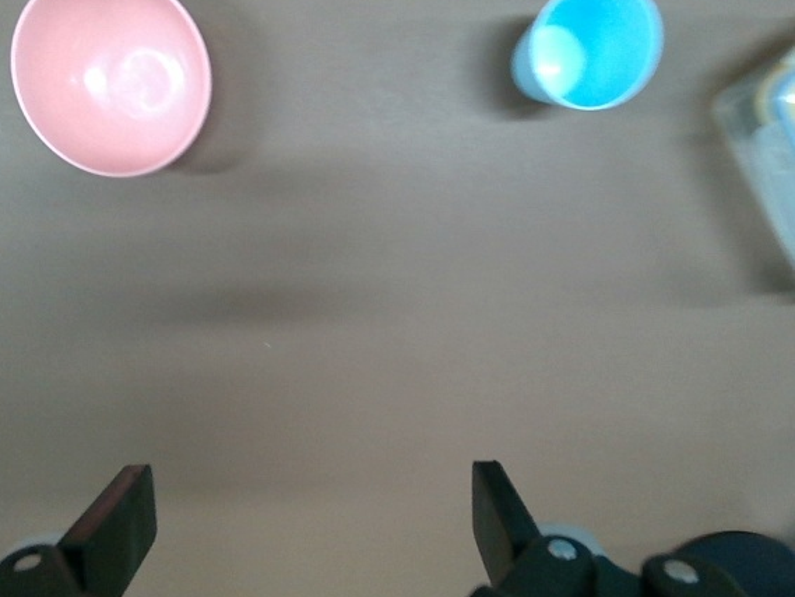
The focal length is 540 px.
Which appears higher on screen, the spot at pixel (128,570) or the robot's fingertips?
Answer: the robot's fingertips
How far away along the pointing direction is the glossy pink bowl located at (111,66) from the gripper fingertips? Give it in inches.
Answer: 10.1 in
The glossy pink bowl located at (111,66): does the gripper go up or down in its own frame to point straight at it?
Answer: up
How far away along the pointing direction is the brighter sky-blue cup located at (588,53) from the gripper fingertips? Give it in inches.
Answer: 9.9 in
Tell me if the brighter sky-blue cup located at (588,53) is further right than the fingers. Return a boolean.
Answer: true
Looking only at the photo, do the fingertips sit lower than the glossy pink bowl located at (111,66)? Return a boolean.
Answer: true
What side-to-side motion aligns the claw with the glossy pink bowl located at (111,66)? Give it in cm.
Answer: 16.4 cm left
